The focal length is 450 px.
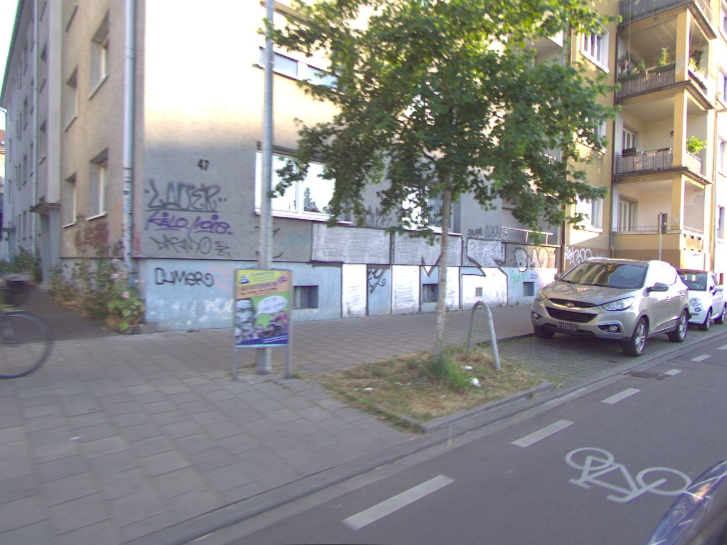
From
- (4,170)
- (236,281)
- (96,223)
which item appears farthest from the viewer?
(4,170)

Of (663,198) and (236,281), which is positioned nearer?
(236,281)

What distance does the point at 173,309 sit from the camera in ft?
24.8

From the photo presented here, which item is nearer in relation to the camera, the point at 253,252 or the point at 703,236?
the point at 253,252

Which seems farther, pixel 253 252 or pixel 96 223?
pixel 96 223

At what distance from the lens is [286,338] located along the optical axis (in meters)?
7.41

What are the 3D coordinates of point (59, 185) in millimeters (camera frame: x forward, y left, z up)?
(13425, 9438, 2600)

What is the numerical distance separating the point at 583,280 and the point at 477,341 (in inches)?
112

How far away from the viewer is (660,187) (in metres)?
23.2

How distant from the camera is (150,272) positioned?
23.9 ft

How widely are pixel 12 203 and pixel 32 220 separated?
13.3 meters

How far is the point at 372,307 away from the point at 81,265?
6220mm

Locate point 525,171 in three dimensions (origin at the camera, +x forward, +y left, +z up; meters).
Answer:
(5.41, -1.90, 1.14)

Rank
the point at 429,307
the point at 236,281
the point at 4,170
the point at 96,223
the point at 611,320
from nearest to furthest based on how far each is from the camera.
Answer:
1. the point at 236,281
2. the point at 611,320
3. the point at 96,223
4. the point at 429,307
5. the point at 4,170

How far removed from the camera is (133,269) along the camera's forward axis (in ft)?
24.7

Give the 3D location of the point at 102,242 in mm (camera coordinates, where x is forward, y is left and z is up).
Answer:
(9102, 5445, 599)

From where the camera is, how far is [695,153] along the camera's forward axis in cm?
2047

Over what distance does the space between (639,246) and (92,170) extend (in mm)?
21016

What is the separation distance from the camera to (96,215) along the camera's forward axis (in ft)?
31.3

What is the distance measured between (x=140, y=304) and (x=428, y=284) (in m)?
7.63

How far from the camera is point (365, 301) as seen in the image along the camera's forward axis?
34.9 ft

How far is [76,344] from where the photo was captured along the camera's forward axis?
20.2ft

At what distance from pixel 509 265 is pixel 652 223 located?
13.0 m
